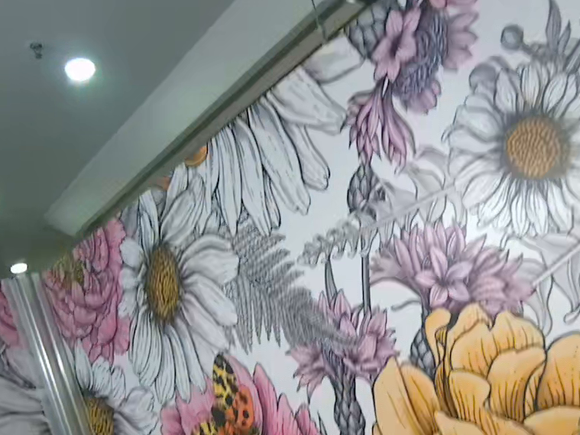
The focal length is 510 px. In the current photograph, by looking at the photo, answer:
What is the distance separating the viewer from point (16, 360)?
0.862 m

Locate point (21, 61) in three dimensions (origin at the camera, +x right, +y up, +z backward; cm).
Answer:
(-100.6, 52.6, -227.5)

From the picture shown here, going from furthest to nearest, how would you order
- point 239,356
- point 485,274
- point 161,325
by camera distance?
point 161,325, point 239,356, point 485,274

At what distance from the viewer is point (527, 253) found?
365 millimetres

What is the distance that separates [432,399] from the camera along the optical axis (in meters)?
0.425

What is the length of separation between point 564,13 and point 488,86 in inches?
2.48

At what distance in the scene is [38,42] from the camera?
2.210 meters

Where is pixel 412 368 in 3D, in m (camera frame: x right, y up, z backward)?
(0.111, -0.128, -0.438)

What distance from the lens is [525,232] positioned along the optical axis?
367 mm

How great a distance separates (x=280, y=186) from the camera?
1.778ft

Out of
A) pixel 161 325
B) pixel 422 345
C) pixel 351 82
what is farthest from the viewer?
pixel 161 325

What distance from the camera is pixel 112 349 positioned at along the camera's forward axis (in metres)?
0.792

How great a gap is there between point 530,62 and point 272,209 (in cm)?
27.9

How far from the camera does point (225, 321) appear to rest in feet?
2.014

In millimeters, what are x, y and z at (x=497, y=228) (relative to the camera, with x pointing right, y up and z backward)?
(161, -9, -382)

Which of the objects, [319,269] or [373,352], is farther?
[319,269]

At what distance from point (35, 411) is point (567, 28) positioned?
878 millimetres

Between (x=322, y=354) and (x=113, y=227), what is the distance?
38.4cm

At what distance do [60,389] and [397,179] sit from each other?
696 mm

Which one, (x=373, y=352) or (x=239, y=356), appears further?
(x=239, y=356)

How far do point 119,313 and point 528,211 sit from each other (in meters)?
0.597

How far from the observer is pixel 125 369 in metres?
0.773

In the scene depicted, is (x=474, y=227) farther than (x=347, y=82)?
No
